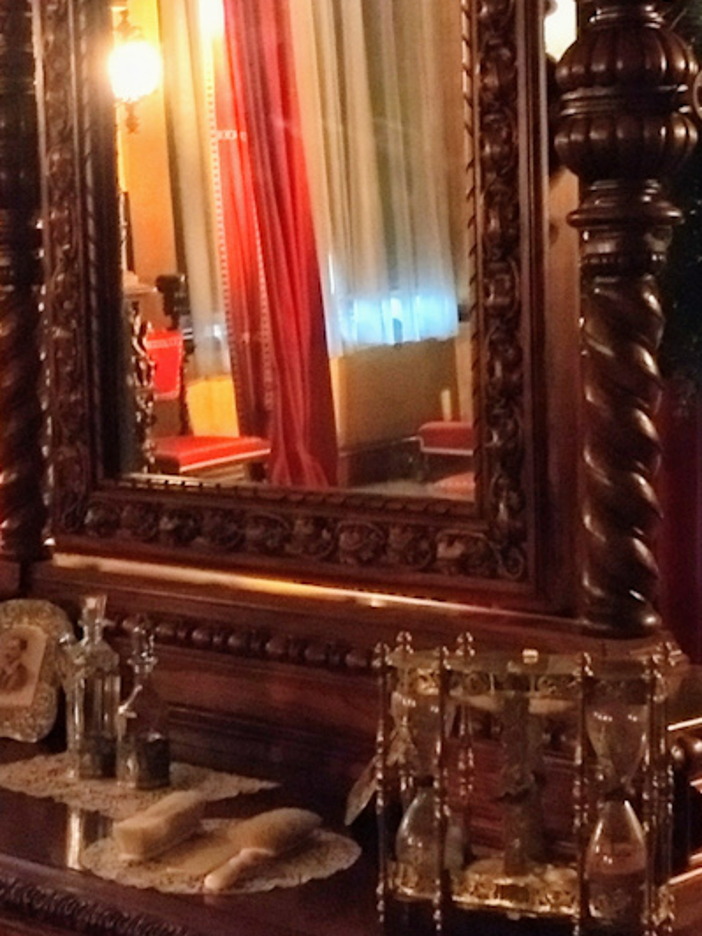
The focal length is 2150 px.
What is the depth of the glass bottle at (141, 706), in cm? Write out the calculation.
Edges: (144, 622), (144, 791)
Real span ≈ 17.9 cm
Apparent span = 791 − 622 = 169 px
Distance from the camera = focal length × real span ÷ apparent span = 2150 × 17.9 ÷ 169 = 227.7 cm
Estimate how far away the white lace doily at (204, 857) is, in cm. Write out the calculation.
Edges: (84, 855), (360, 855)
Real span ≈ 25.5 cm
Apparent span = 360 − 84 = 276 px
Distance from the camera = focal length × real span ÷ apparent span = 2150 × 25.5 ÷ 276 = 198.6 cm
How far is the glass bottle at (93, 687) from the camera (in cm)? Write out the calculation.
Edges: (90, 595), (90, 779)
Real span ≈ 20.2 cm
Apparent span = 779 − 595 = 184 px
Distance from the camera = focal length × real span ÷ apparent span = 2150 × 20.2 ÷ 184 = 236.0 cm
